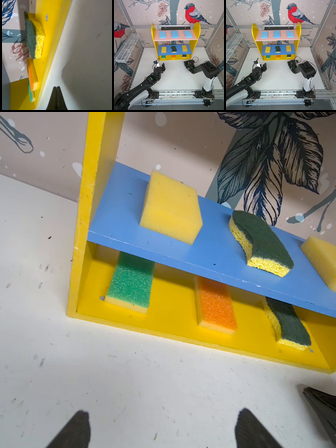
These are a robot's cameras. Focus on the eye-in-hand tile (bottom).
What two moves in the plane normal to the approach direction would put the TCP in line with the wavy dark-green scourer seen at <262, 242>, in millimeters?
right: 141 and up: 7
I need the approach-axis distance from the fingertips to the green-topped sponge seen at <130, 282>. Answer in millimeters.
268
Left/right offset of the green-topped sponge seen at <130, 282> with respect to the end effector, in millimeters?
left: 45
Along the gripper's axis, how far is the wavy dark-green scourer seen at <262, 242> ahead of the jaws, in millimeters?
236
